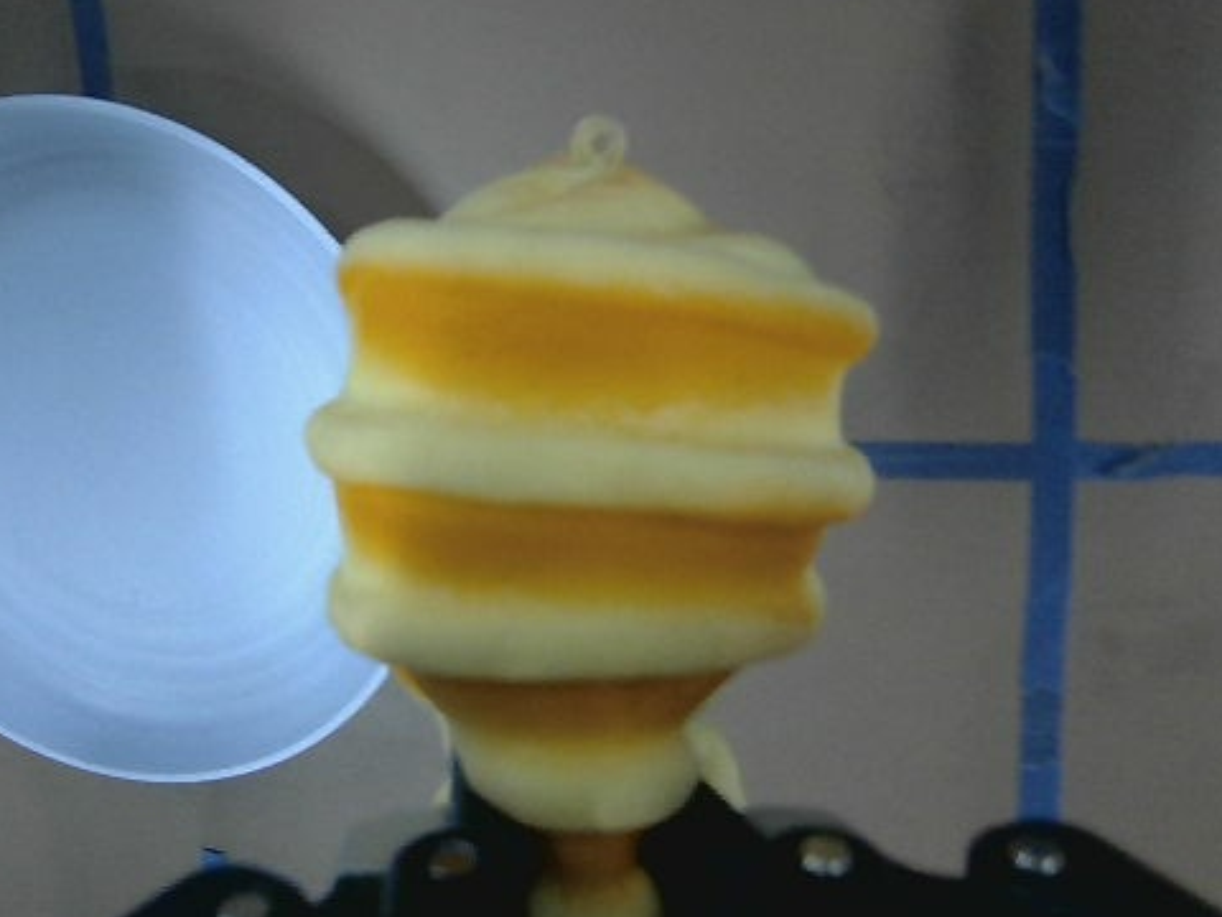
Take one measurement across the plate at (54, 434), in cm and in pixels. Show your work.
Actual size ≈ 19.6 cm
Edges: (34, 94), (111, 775)
Apparent size = sqrt((111 - 34)^2 + (775 - 94)^2) = 685 px
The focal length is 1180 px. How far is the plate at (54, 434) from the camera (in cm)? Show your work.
Distance from the camera = focal length * actual size / apparent size = 1180 * 19.6 / 685 = 33.8 cm
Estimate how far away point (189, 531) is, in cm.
34.0
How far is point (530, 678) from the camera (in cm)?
11.0
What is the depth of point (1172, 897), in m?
0.101
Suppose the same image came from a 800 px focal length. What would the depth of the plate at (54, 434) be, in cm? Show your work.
Distance from the camera = focal length * actual size / apparent size = 800 * 19.6 / 685 = 22.9 cm
